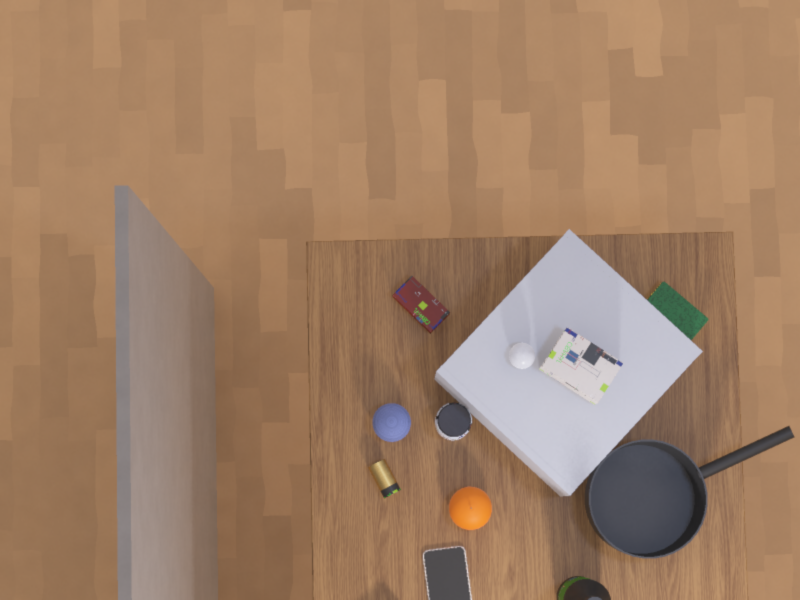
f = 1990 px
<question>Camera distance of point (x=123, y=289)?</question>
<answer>9.6 feet</answer>
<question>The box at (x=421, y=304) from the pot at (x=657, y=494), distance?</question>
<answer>1.7 feet</answer>
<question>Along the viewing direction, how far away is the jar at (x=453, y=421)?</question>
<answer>11.1 feet</answer>
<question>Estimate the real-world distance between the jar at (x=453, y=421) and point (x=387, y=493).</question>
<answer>0.6 feet</answer>
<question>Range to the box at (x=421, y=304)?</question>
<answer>11.3 feet</answer>
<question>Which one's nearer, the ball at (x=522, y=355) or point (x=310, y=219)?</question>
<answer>the ball at (x=522, y=355)</answer>
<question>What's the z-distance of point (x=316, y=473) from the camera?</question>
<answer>11.4 feet</answer>
